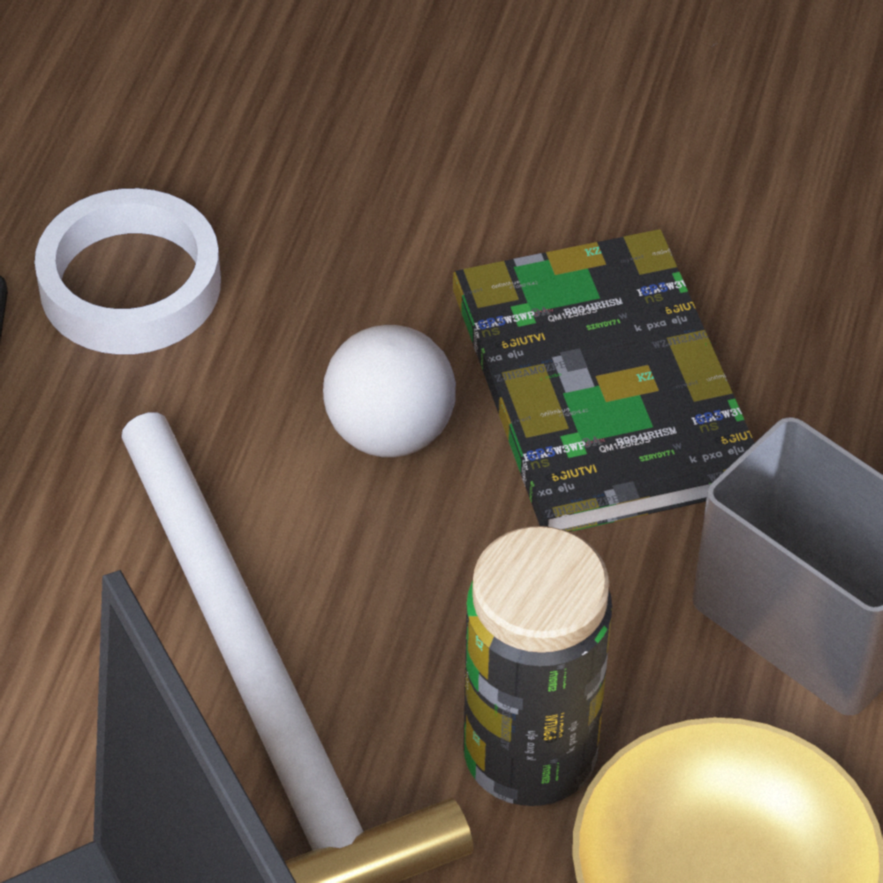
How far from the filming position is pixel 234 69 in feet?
5.02

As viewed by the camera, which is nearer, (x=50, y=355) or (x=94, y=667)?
(x=94, y=667)

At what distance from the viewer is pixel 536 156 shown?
1.49 meters

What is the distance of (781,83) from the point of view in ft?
5.01

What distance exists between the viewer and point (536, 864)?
3.984 feet

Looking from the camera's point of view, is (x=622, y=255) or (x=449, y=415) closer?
(x=449, y=415)

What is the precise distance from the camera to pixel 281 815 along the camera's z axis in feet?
4.03

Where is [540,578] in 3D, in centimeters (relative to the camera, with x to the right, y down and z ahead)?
(4.3, 5.9, 113.5)

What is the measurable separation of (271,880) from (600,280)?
0.52 meters

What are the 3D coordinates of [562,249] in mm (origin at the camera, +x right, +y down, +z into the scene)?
(66, -104, 1426)

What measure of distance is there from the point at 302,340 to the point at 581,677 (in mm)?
329

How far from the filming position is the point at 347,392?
51.78 inches

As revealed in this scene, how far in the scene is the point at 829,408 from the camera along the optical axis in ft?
4.53

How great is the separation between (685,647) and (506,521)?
11.5 centimetres

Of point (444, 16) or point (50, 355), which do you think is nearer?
point (50, 355)

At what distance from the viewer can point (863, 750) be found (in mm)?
1252

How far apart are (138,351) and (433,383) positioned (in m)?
0.18

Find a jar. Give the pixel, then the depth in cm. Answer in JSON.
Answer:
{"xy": [535, 665], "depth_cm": 113.2}

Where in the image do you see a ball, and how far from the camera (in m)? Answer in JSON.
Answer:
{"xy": [389, 390], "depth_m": 1.308}
